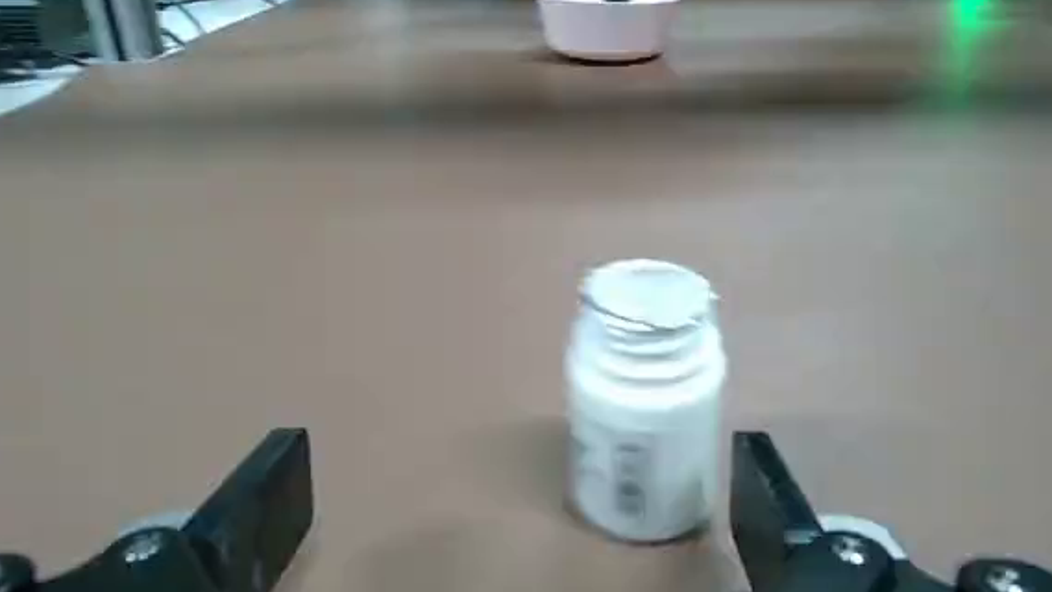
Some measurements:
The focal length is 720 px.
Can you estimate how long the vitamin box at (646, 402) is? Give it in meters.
0.063 m or so.
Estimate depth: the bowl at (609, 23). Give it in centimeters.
It's 55.5 cm away.
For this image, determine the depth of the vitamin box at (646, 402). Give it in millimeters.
About 145 mm.
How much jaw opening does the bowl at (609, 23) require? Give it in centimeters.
Roughly 4.7 cm.
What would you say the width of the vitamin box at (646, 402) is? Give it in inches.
1.3 in wide.
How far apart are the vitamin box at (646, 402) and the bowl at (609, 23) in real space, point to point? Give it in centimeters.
Approximately 44.9 cm.
